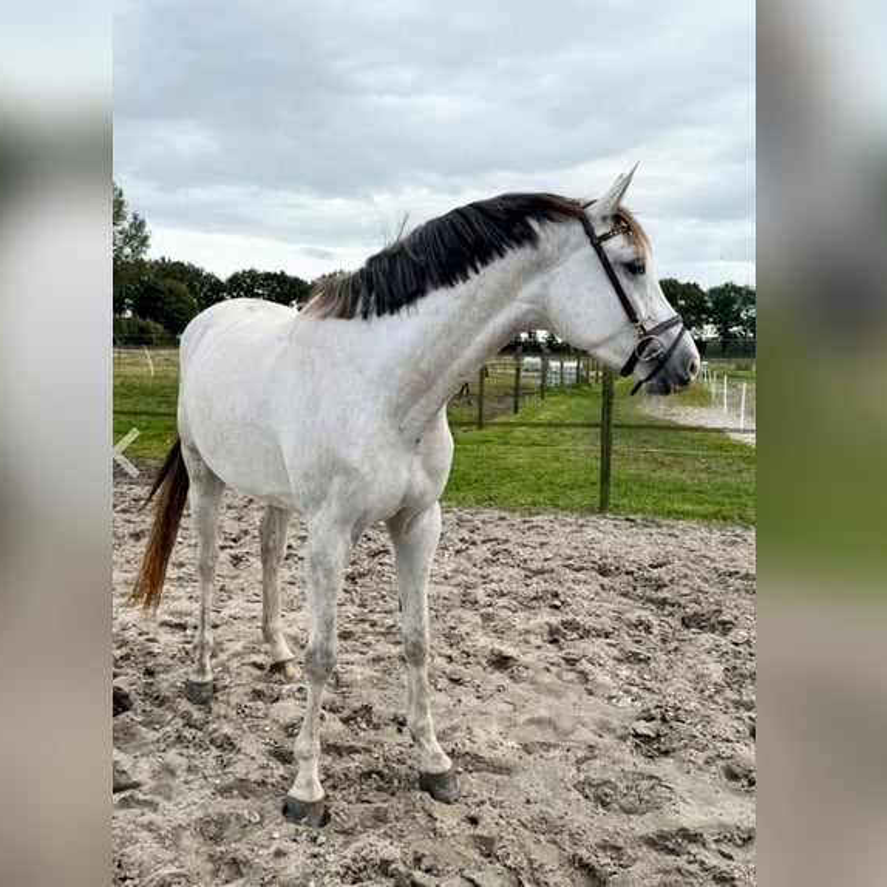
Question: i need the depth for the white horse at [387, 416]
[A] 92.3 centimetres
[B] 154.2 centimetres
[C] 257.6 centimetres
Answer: C

